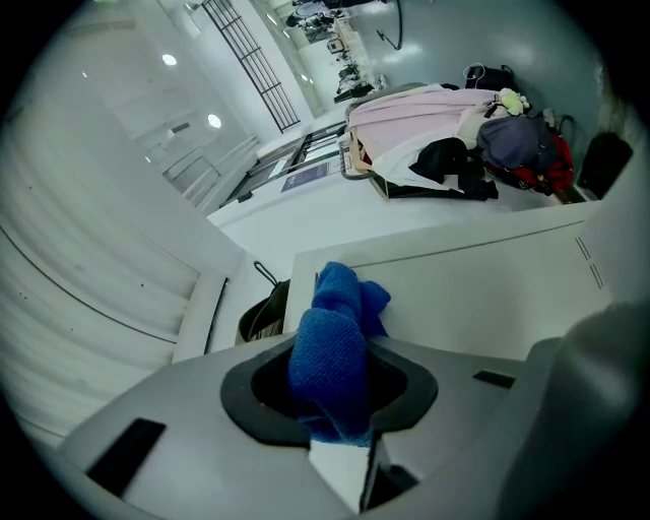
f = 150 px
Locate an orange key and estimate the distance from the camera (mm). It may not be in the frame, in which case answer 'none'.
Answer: none
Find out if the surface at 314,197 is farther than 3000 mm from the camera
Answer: no
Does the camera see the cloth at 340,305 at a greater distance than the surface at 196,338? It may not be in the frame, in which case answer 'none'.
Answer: no
